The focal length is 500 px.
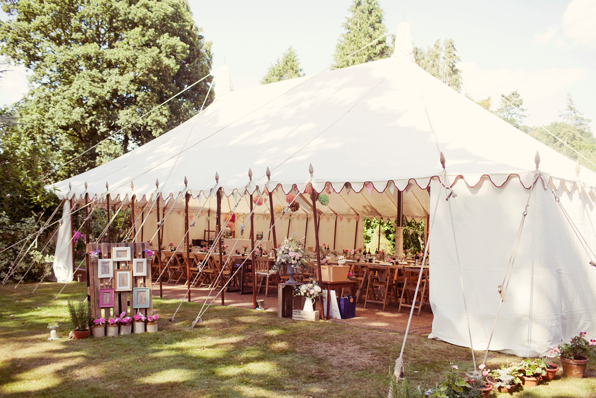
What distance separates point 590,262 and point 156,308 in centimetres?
608

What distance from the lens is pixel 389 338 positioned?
19.5 ft

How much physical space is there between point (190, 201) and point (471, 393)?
39.0ft

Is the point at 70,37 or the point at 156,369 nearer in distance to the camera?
the point at 156,369

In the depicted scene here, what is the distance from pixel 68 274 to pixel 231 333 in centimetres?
663

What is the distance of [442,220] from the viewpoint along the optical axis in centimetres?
592

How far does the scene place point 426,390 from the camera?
11.6 ft

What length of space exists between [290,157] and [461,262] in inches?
120

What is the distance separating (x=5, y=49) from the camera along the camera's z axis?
17.6 meters

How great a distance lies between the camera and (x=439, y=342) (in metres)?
5.71

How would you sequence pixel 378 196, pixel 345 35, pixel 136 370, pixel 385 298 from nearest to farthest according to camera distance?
pixel 136 370 < pixel 385 298 < pixel 378 196 < pixel 345 35

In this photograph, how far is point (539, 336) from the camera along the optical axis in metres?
5.28

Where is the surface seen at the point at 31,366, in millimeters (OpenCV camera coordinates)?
(-2559, 1610, 4781)

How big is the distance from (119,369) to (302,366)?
1.73 m

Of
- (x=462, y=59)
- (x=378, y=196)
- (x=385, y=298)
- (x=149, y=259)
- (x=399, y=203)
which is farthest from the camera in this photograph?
(x=462, y=59)

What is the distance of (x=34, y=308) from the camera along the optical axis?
7.88 m

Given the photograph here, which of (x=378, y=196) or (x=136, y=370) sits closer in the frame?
(x=136, y=370)

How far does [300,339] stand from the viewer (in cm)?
590

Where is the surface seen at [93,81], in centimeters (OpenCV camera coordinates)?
(-716, -409, 1739)

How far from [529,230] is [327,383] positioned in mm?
2821

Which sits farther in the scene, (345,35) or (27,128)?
(345,35)

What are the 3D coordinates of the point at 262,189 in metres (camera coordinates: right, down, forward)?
(-0.51, -0.14, 7.17)

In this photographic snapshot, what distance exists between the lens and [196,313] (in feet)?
24.7
